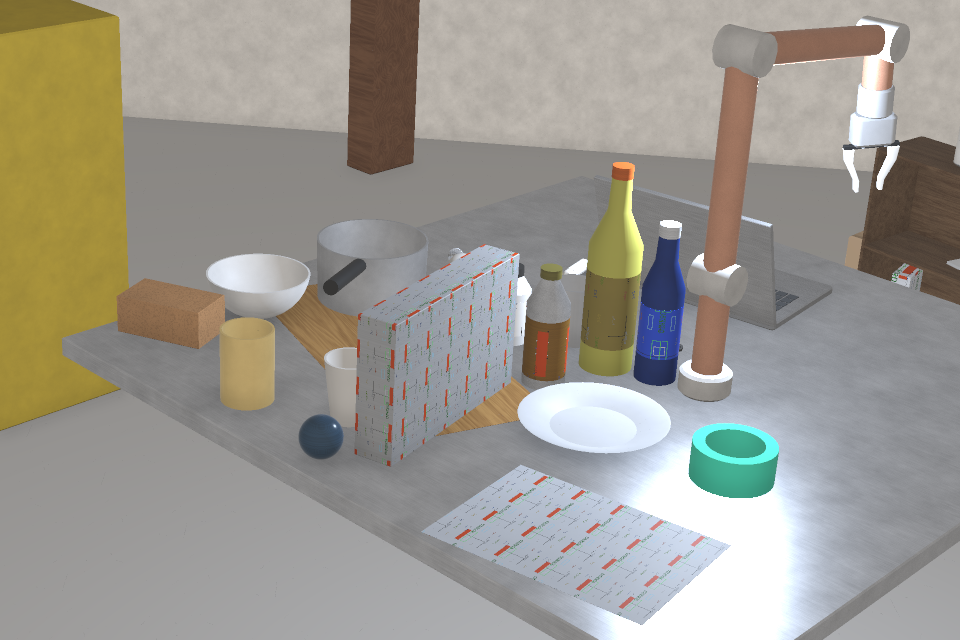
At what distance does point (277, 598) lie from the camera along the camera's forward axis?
297.9 centimetres

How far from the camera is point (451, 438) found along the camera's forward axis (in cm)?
212.2

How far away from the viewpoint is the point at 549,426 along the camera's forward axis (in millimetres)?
2157

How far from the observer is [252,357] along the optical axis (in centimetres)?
213.3

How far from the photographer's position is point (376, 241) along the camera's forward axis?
2.583m

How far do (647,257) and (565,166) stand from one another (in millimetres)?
2792

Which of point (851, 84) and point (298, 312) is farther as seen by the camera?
point (851, 84)

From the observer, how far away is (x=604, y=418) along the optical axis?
2.188 metres

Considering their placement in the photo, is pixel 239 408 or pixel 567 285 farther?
pixel 567 285

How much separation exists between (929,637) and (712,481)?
115.7cm

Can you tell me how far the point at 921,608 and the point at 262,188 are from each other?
260.2 centimetres

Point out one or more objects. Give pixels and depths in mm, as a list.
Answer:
- mug (247, 363): 2135 mm

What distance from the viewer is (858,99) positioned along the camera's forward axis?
94.56 inches

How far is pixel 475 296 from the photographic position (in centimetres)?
212.2

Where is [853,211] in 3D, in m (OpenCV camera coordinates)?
(1.158, -0.336, 5.079)

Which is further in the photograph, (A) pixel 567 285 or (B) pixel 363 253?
(B) pixel 363 253

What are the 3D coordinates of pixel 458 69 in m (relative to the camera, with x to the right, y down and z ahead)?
(-0.071, -0.828, 5.416)

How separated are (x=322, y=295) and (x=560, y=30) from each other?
3.033 metres
